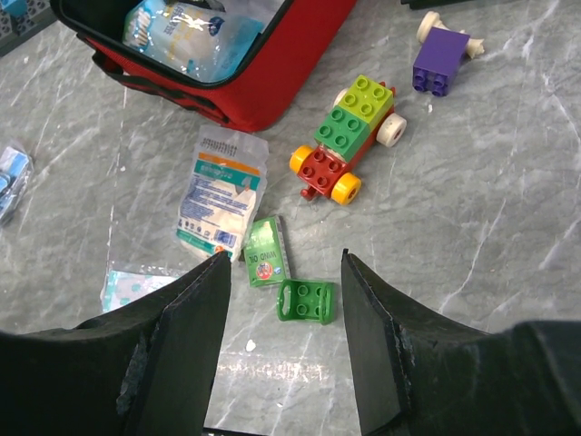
Question: In the photo, does the green brick at pixel column 341, row 132 need to be moved right or left to come in line with the stationary gripper?
A. right B. left
Answer: B

Question: Sideways direction to move the gripper toward the purple brick at pixel column 438, row 59?
A. left B. right
Answer: B

Question: Would the brick toy car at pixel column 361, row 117 have to move left to line up with the gripper?
A. Yes B. No
Answer: A

